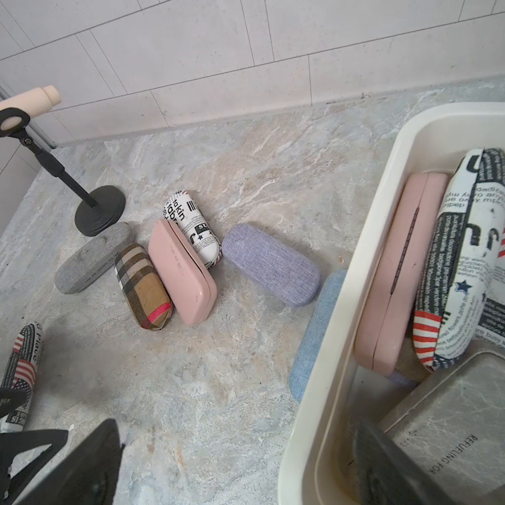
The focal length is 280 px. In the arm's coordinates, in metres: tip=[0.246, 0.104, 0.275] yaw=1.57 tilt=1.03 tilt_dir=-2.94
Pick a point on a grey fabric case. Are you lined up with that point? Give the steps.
Grey fabric case: pixel (489, 418)
Spot straight below the gripper: (282, 440)
Offset right in the image ~ 0.130 m
Offset up in the image ~ 0.013 m
Image right, in the arm's axes = (cos(yaw), sin(yaw)) = (cos(1.57), sin(1.57)) = (0.001, 1.000)
Image up, in the arm's axes = (-sin(yaw), cos(yaw)) = (-1.000, 0.001)
Move = offset right * image right + offset up * image up = 0.130 * (0.001, 1.000) + 0.013 * (-1.000, 0.001) = (-0.013, 0.130) m
Goal = tip + move = (0.246, 0.104) + (-0.013, 0.130) = (0.233, 0.234) m
Length of the move = sqrt((-0.013)**2 + 0.130**2) = 0.131 m
Lined up (within 0.02 m)? 0.131 >= 0.02, so no
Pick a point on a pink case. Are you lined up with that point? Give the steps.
Pink case: pixel (190, 284)
Spot straight below the gripper: (282, 440)
Offset right in the image ~ -0.131 m
Offset up in the image ~ 0.176 m
Image right, in the arm's axes = (cos(yaw), sin(yaw)) = (cos(1.57), sin(1.57)) = (0.001, 1.000)
Image up, in the arm's axes = (-sin(yaw), cos(yaw)) = (-1.000, 0.001)
Move = offset right * image right + offset up * image up = -0.131 * (0.001, 1.000) + 0.176 * (-1.000, 0.001) = (-0.176, -0.131) m
Goal = tip + move = (0.246, 0.104) + (-0.176, -0.131) = (0.070, -0.027) m
Length of the move = sqrt((-0.176)**2 + (-0.131)**2) = 0.219 m
Lined up (within 0.02 m)? 0.219 >= 0.02, so no
